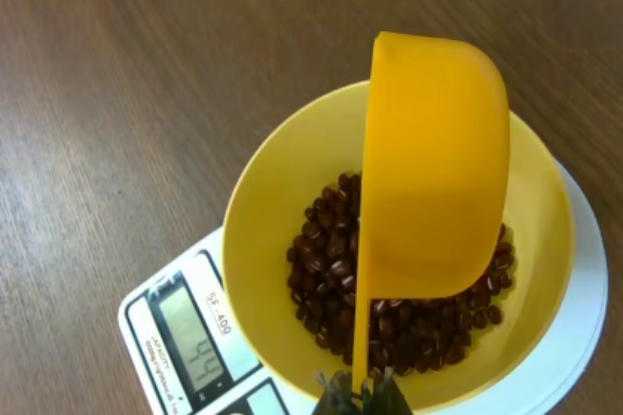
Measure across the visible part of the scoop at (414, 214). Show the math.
True size ≈ 3.4 cm
Endpoints: (361, 211), (500, 221)
Apparent size = √((500 - 361)² + (221 - 211)²) = 139 px
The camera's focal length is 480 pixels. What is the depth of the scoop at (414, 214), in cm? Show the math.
Depth = focal length · true size / apparent size = 480 · 3.4 / 139 = 11.7 cm
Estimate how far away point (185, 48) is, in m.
0.320
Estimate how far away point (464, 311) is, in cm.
18.5
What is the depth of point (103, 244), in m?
0.281
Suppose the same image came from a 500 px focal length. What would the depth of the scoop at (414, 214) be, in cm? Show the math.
Depth = focal length · true size / apparent size = 500 · 3.4 / 139 = 12.2 cm
